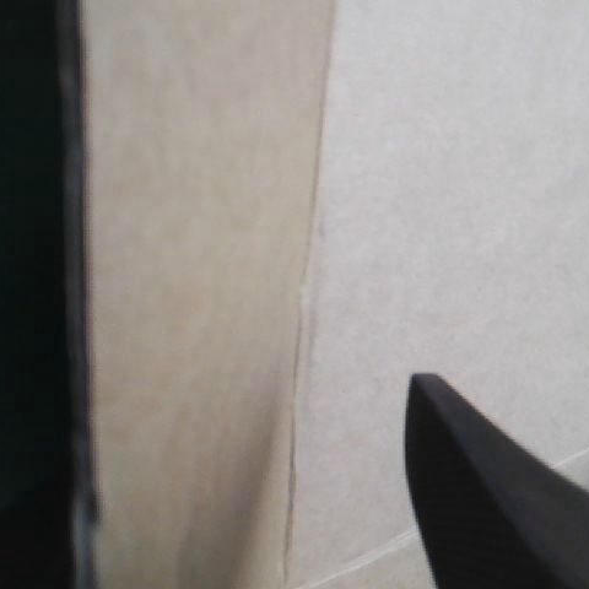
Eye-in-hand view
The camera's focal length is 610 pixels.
* **sideways and up-down gripper shift to the box at pixel x=486, y=184:** right: 5.7 centimetres, up: 3.1 centimetres
* **approach-axis distance from fingertips to the box at pixel x=486, y=184:** 7.0 centimetres
